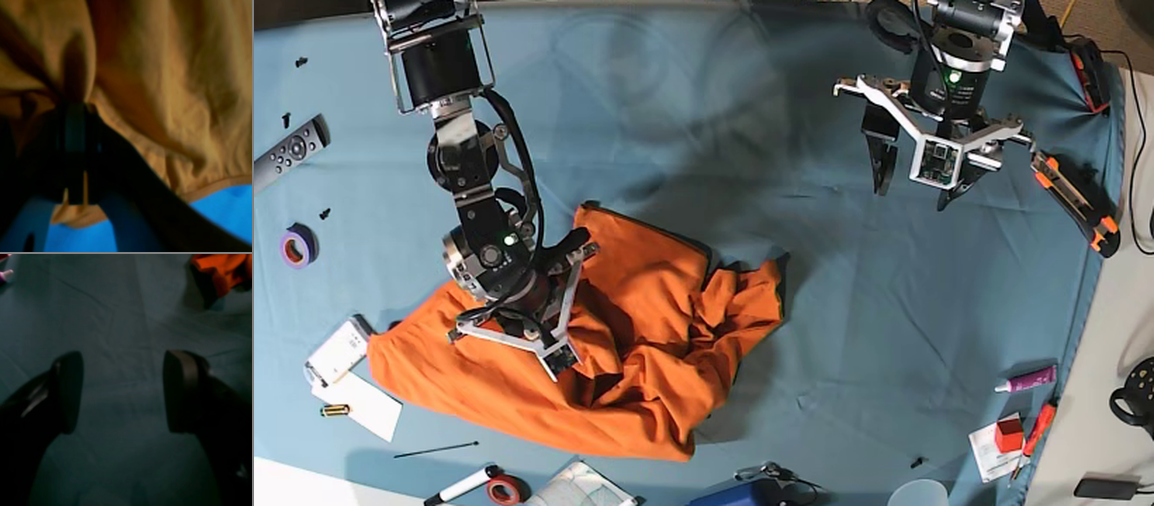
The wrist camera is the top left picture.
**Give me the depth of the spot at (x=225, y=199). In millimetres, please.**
Looks like 264 mm.

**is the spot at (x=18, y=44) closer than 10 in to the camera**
Yep

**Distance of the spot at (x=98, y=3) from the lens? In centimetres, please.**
About 12.5 cm.

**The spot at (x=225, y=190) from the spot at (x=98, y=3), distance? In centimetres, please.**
About 22.2 cm.

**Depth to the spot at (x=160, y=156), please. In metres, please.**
Around 0.188 m.

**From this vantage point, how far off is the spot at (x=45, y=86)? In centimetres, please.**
11.3 cm, roughly.

